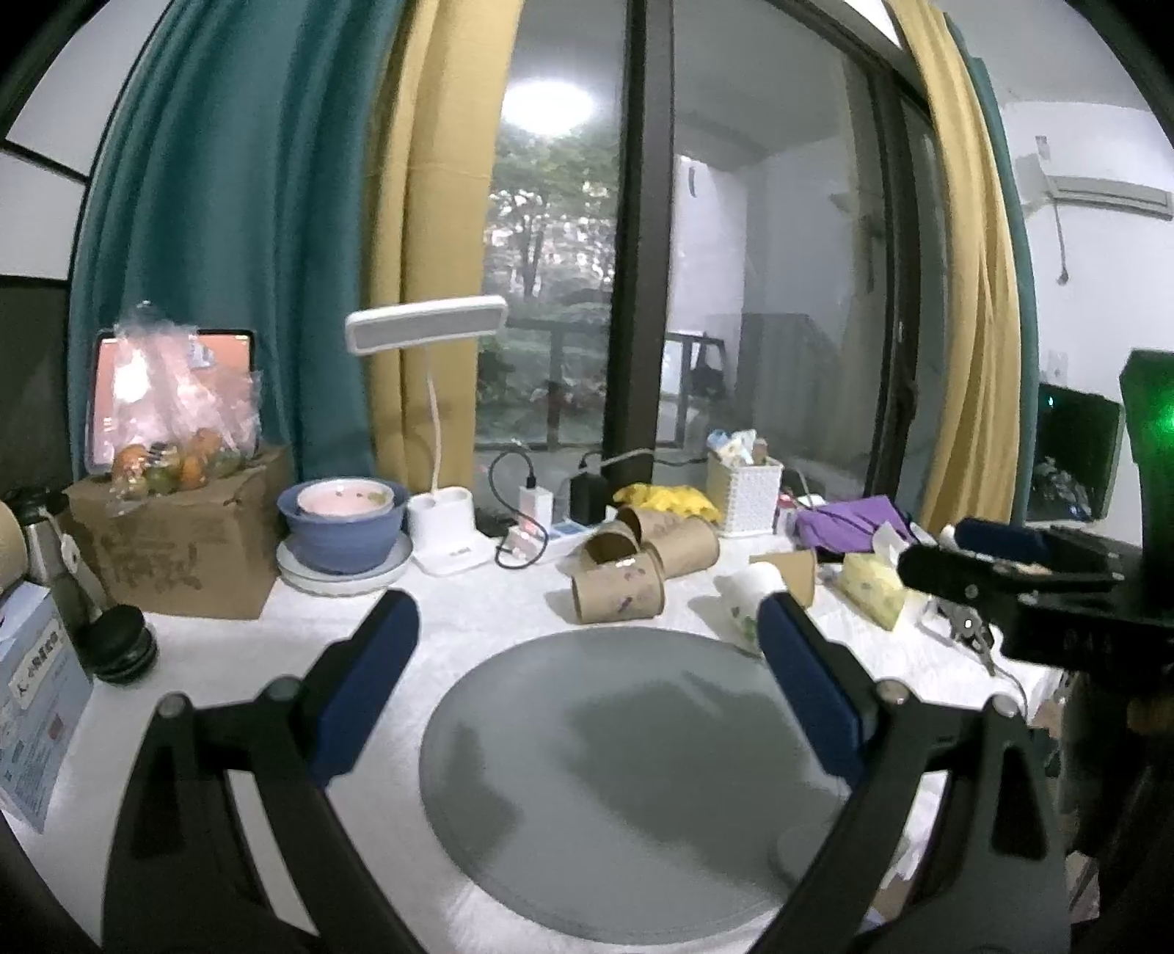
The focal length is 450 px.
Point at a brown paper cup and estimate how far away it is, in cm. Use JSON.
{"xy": [617, 591], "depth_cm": 42.8}
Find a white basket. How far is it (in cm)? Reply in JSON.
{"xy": [743, 492], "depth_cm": 65.4}
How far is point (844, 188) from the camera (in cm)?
85.9
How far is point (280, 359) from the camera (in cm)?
48.3
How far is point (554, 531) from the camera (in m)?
0.61
